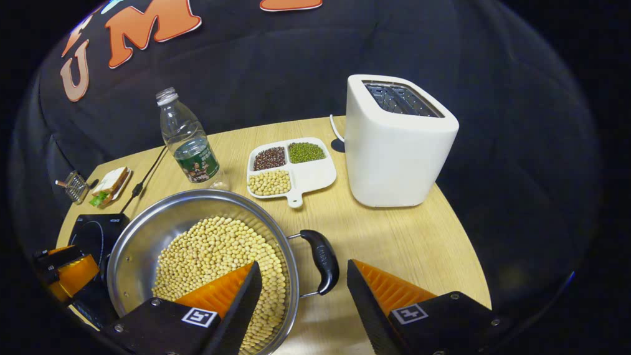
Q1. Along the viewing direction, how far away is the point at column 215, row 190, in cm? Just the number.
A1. 21.1

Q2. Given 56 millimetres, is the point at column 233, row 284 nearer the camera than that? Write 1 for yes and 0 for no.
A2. 0

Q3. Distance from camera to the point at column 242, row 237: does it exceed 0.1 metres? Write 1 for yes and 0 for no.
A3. 1

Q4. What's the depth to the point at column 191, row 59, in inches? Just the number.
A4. 14.6

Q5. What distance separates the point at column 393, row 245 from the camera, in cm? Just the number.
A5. 20.9

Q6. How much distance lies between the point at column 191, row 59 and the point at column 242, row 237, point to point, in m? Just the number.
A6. 0.510

